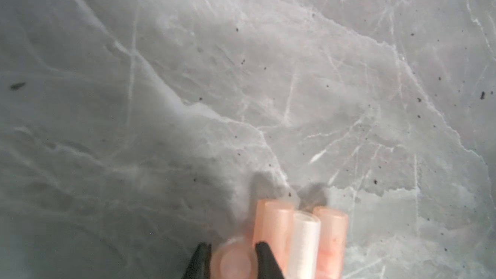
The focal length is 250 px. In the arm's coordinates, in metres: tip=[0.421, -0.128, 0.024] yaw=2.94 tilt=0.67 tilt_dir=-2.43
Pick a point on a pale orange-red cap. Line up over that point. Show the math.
Pale orange-red cap: at (334, 220)
Going straight down, the gripper lands at: (232, 260)
Gap right in the image ≈ 0.051 m
Gap up in the image ≈ 0.006 m
Image right, in the arm's axes = (cos(yaw), sin(yaw)) = (cos(2.94), sin(2.94)) = (-0.980, 0.200)
Image up, in the arm's axes = (-sin(yaw), cos(yaw)) = (-0.200, -0.980)
Move = gap right × image right + gap up × image up = 0.051 × (-0.980, 0.200) + 0.006 × (-0.200, -0.980) = (-0.051, 0.004) m
Target = tip + move = (0.421, -0.128) + (-0.051, 0.004) = (0.370, -0.124) m
Distance to move = √((-0.051)² + 0.004²) = 0.051 m
Already lined up (within 0.02 m)? 0.051 ≥ 0.02, so no
